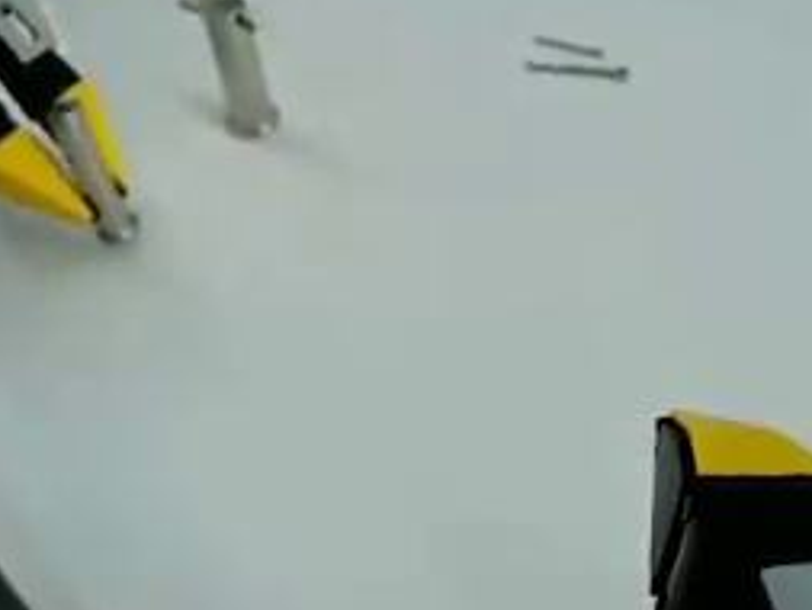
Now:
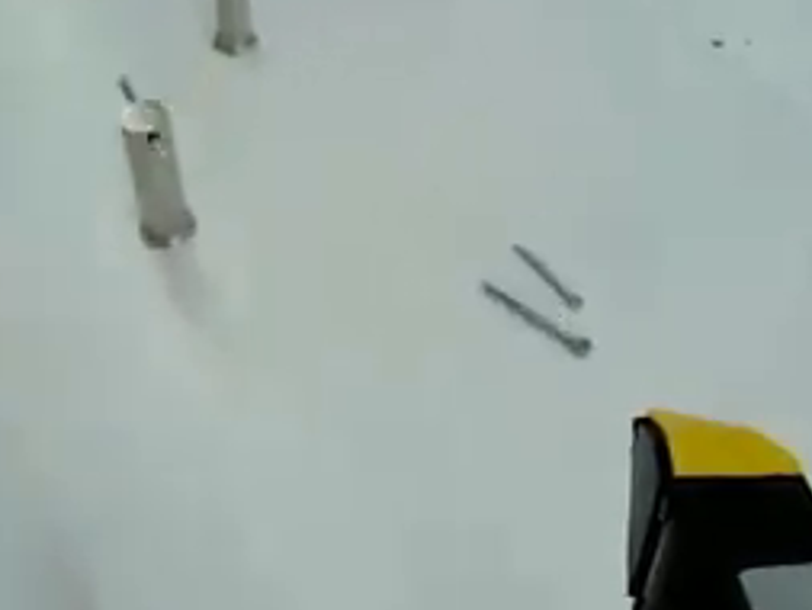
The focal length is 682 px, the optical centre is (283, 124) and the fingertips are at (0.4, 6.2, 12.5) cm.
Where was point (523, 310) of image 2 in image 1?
[565, 68]
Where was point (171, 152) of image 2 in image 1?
[253, 40]
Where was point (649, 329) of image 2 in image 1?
[660, 52]
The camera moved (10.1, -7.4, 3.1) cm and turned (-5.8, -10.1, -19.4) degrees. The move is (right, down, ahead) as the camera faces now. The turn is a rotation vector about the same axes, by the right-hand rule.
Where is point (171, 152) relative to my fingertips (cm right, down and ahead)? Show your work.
Match in image 1: (253, 40)
Lens distortion: small
Without the rotation = (253, 40) rotated by (5.8, 10.1, 19.4) degrees = (415, -16)
Disparity in x = 415 - 171 = 244 px
Pixels from centre = 415 - 283 = 132 px
Depth = (focal length · move right - pixels from centre · move ahead) / disparity = (682 · 10.1 - 132 · 3.1) / 244 = (6888.2 - 409.2) / 244 = 6479 / 244 = 26.6 cm
Right of the camera = (x - centre x) · depth / focal length = (171 - 283) · 26.6 / 682 = -4.4 cm
Down from the camera = (y - centre y) · depth / focal length = (152 - 124) · 26.6 / 682 = 1.1 cm
From the fingertips = (right, down, depth) - fingertips = (-4.4, 1.1, 26.6) - (0.4, 6.2, 12.5) = (-4.8, -5.1, 14.1) cm
Between the fingers? no
